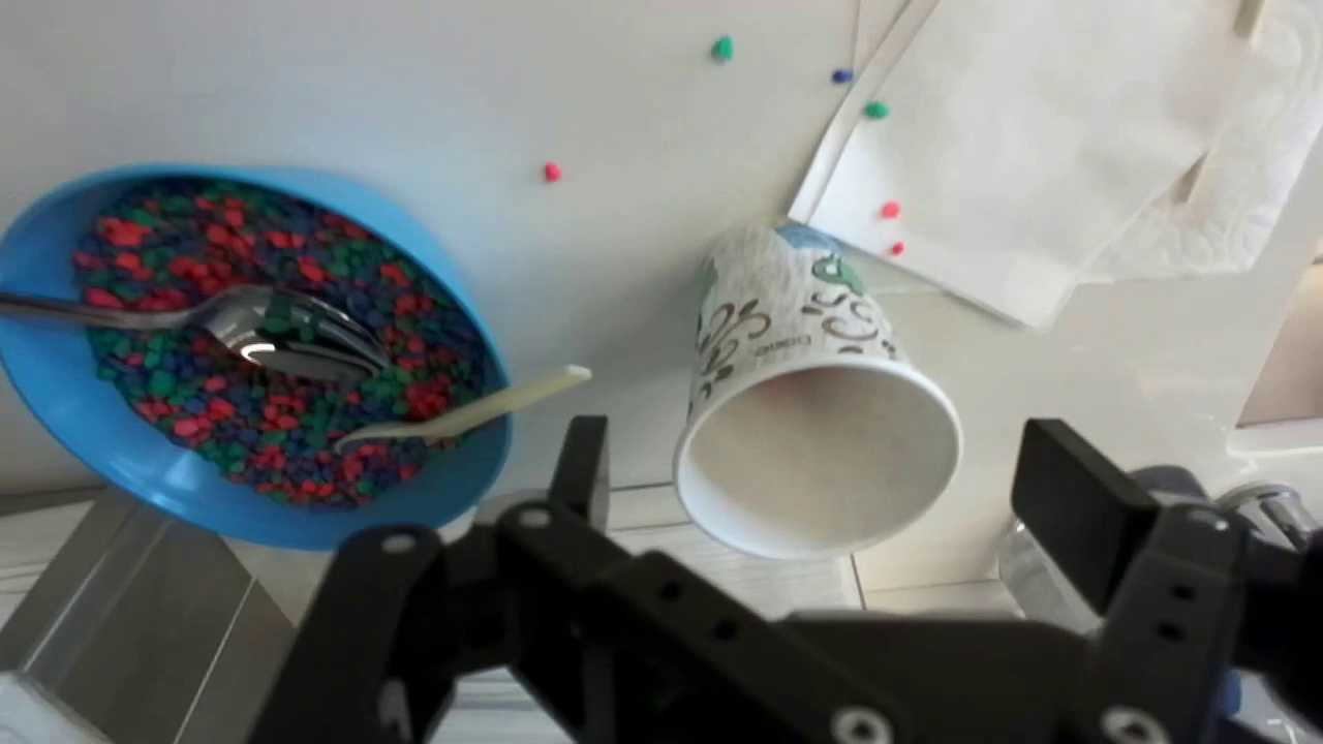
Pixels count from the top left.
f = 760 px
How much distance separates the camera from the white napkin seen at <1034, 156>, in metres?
Roughly 0.288 m

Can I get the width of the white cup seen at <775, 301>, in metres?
Roughly 0.081 m

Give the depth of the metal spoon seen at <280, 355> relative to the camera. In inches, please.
Roughly 11.4 in

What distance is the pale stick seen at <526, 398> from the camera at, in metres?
Roughly 0.258 m

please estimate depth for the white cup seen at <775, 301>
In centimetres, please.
Roughly 24.4 cm

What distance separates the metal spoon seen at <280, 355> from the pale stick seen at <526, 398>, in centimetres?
Roughly 10.5 cm

